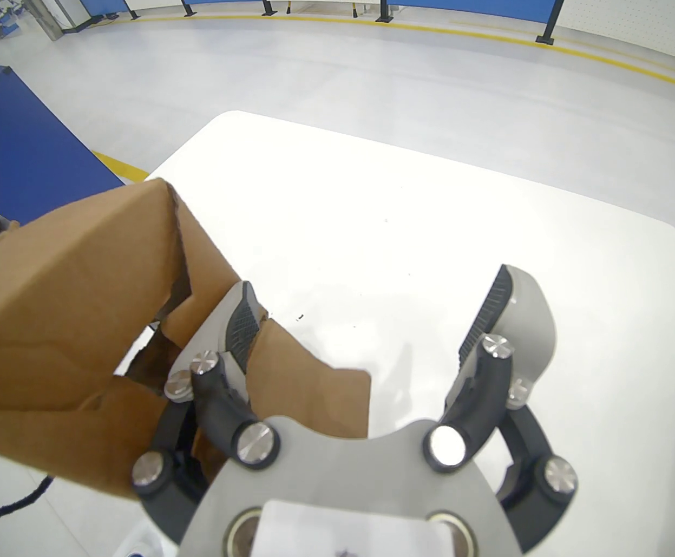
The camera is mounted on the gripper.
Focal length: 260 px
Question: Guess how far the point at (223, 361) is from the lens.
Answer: 0.09 m.

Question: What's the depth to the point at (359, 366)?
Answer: 0.33 m.

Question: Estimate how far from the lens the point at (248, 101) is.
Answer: 2.03 m.

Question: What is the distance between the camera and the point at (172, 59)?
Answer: 2.67 m.

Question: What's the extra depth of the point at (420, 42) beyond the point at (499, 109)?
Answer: 0.56 m.

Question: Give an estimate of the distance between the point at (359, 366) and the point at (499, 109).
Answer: 2.07 m.

